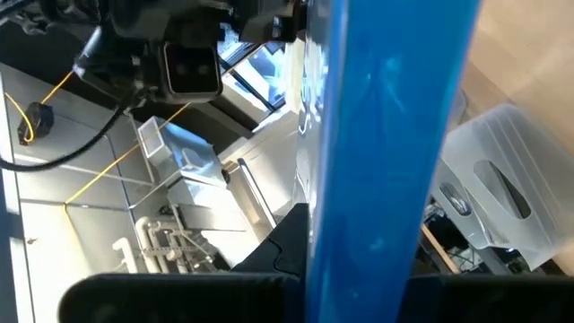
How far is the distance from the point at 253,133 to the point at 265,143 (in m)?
0.528

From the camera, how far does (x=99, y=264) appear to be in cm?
226.6

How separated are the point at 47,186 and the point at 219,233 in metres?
1.648

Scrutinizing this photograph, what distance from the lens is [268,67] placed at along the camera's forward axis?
4.414m

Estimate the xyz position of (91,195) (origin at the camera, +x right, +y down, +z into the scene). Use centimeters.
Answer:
(-178.6, 27.4, 259.6)

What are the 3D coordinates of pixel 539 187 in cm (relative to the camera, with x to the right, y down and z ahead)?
(21.5, 2.0, 24.6)

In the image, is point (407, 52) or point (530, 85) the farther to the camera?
point (530, 85)

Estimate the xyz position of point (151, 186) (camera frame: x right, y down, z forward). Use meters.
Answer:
(-1.559, 0.241, 3.252)

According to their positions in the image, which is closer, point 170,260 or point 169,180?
point 170,260

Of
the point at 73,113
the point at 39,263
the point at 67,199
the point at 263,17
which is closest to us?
the point at 263,17

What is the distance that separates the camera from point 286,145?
4521 mm

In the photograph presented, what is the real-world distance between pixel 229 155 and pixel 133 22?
4541 mm

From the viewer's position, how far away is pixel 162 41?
0.708ft

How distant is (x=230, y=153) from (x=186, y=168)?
48.51 inches

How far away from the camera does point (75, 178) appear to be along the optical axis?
258.0 cm

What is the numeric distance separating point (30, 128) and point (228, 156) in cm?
248.8

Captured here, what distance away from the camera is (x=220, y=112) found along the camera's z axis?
4504 mm

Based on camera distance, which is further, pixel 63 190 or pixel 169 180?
pixel 169 180

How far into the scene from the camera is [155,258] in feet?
8.425

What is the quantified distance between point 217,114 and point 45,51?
216.1 centimetres

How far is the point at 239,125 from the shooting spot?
4.832m

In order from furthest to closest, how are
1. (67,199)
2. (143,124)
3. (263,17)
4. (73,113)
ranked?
(143,124), (73,113), (67,199), (263,17)

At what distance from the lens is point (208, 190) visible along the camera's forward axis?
3.717 m
